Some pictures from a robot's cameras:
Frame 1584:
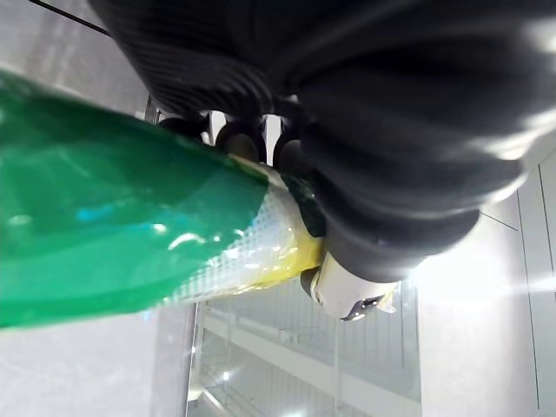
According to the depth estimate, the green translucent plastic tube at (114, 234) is 46 millimetres from the camera.
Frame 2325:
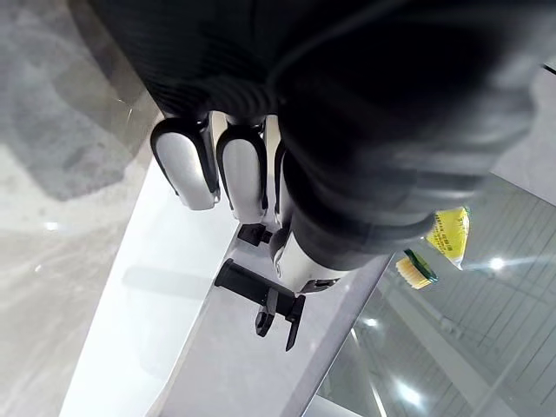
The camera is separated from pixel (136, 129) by 112 millimetres.
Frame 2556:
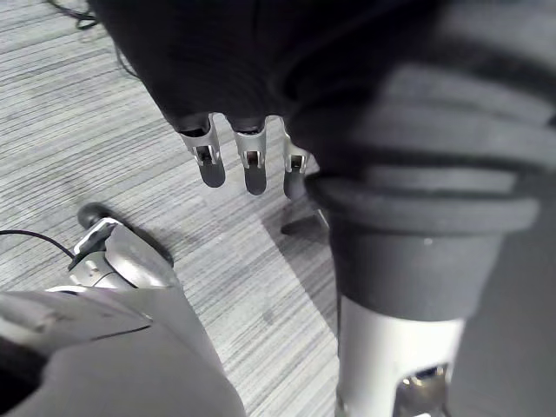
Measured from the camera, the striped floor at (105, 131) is 528 millimetres away.
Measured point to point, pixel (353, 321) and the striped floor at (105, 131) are 630 millimetres apart.
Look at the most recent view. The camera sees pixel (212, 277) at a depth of 587 millimetres.
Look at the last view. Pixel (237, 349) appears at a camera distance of 595 millimetres.
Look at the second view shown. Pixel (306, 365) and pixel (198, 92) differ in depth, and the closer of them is pixel (198, 92).
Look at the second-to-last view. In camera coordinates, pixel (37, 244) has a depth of 88 millimetres.
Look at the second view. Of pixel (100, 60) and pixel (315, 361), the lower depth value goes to pixel (100, 60).
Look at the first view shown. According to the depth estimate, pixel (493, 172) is 53 millimetres from the camera.
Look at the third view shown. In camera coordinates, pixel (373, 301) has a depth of 68 millimetres.
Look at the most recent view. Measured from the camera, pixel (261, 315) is 624 millimetres away.
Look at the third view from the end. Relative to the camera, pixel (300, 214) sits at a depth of 82 millimetres.
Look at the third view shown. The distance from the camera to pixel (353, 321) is 74 millimetres.
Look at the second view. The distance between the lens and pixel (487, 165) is 57 millimetres.
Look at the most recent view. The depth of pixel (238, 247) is 617 millimetres.
